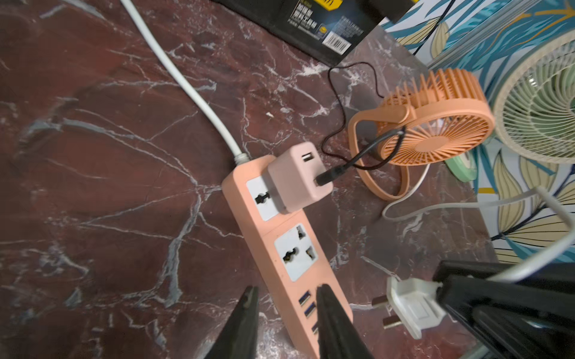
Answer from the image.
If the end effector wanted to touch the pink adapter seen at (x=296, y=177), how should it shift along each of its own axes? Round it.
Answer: 1 cm right, 3 cm up, 6 cm forward
